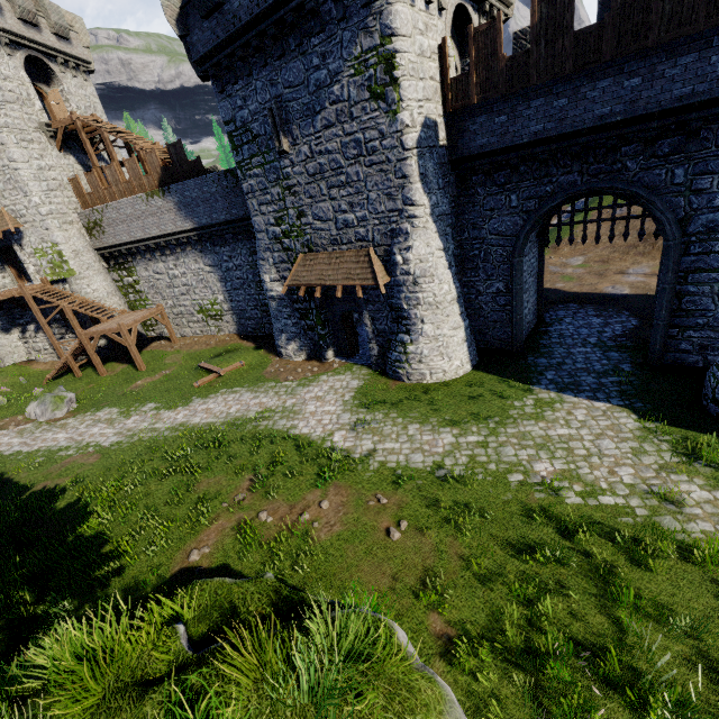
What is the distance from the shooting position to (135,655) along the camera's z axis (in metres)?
4.11

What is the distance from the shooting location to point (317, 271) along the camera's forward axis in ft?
55.1

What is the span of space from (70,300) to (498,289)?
90.7ft

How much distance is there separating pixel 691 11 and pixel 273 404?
18189mm

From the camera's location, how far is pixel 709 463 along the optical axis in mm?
9312

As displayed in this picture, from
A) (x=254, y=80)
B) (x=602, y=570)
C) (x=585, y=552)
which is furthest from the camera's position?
(x=254, y=80)

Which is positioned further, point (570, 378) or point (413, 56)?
point (570, 378)

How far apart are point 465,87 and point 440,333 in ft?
29.1

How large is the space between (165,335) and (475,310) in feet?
79.4

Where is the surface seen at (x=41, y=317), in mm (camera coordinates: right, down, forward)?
(-21872, -2893, 24688)

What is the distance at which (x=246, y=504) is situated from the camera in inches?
438

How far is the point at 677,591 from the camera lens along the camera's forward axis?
6.89 meters

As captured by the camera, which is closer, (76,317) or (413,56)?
(413,56)

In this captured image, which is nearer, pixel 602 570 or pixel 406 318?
pixel 602 570

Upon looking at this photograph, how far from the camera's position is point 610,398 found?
12406 millimetres

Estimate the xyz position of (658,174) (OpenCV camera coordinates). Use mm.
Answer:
(9538, -5888, 11453)

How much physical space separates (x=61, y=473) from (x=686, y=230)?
80.9 feet

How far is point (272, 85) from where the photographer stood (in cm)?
1448

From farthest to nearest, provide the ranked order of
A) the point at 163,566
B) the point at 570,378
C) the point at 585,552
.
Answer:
the point at 570,378
the point at 163,566
the point at 585,552

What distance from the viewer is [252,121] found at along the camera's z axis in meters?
15.9

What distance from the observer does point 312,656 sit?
3549 mm

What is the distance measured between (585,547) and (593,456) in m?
3.14

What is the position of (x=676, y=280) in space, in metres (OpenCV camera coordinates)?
(10.82, -2.70, 12.26)
